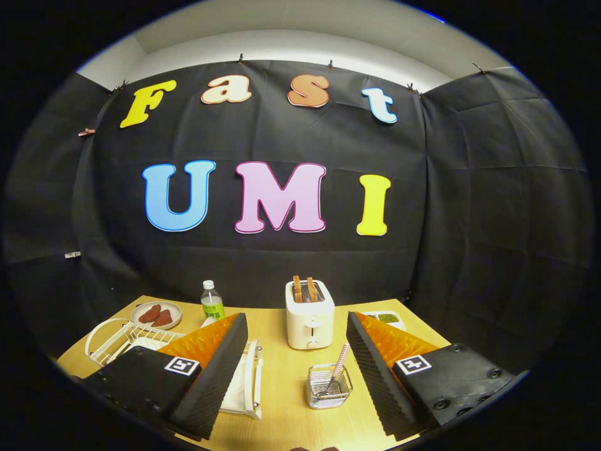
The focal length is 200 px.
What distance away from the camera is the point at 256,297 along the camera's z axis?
77.5 centimetres

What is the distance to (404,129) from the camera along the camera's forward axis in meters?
0.860

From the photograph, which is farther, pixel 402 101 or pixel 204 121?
pixel 402 101

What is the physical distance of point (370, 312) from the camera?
0.649m

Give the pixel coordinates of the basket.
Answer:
(328,387)

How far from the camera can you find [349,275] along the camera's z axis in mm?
852

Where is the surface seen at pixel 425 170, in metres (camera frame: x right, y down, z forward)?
(0.658, -0.340, 0.906)

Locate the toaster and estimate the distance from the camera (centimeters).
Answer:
[308, 322], 43.5 centimeters

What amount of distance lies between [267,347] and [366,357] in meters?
0.500

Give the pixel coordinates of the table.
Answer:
(283, 413)

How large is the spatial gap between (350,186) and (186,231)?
0.695m

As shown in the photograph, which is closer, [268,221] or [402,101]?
[268,221]

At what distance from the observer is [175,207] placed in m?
0.702

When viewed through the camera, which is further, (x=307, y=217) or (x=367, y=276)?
(x=367, y=276)

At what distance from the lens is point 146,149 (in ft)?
2.154

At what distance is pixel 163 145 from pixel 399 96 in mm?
1252

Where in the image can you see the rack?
(124, 338)

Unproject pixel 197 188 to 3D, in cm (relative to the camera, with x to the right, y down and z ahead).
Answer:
(-39.6, -16.6, 71.2)

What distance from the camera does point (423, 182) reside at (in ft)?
2.985

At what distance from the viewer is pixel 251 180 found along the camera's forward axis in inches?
29.48

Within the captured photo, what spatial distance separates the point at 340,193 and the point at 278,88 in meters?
0.632
